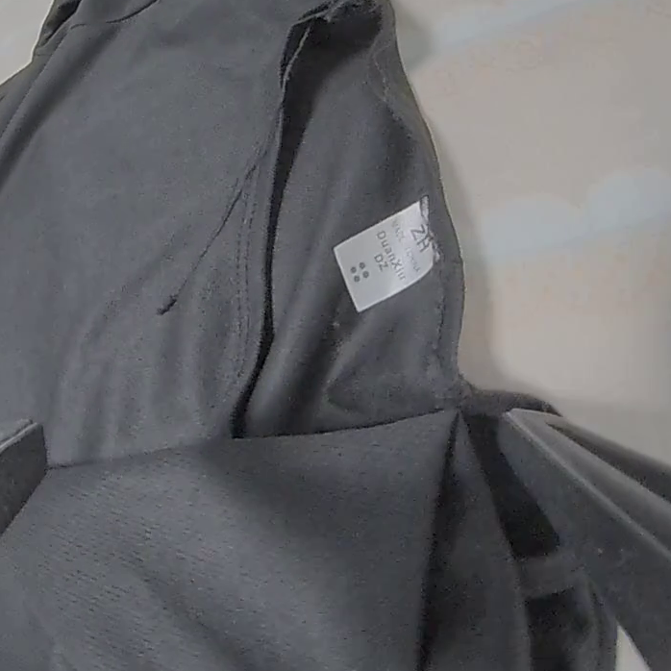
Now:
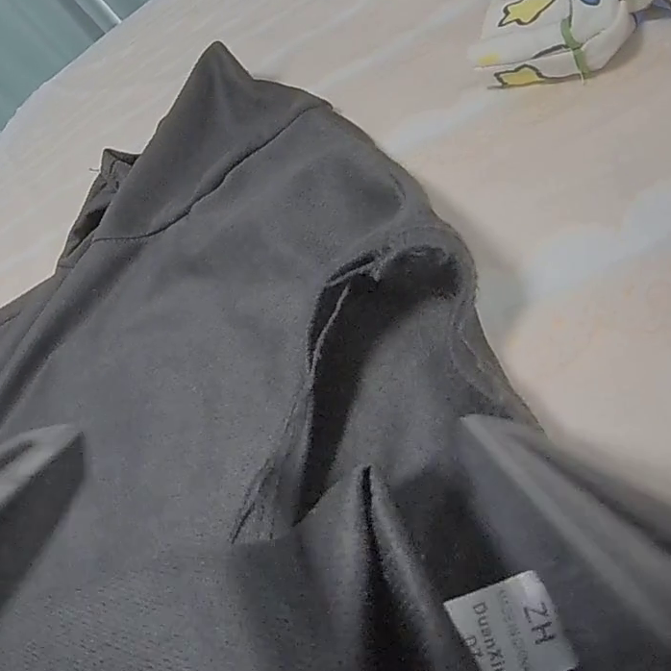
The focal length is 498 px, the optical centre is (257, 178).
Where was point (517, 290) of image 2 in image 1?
[426, 43]
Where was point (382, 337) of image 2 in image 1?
[329, 74]
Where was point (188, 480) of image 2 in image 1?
[184, 187]
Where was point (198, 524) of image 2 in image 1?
[196, 213]
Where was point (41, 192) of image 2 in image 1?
out of view
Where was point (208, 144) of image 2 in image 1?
out of view
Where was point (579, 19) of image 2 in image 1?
out of view
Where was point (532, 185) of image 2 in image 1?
out of view
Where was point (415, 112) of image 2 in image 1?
out of view
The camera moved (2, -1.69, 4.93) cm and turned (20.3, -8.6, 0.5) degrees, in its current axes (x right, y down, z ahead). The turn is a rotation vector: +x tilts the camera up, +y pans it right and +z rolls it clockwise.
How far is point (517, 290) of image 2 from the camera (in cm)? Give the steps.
In image 1: (426, 43)
Lens distortion: too large to triangulate
Depth by eye ≈ 11.5 cm
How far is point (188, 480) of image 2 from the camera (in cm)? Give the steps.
In image 1: (184, 187)
Lens distortion: too large to triangulate
Depth by eye ≈ 13.0 cm
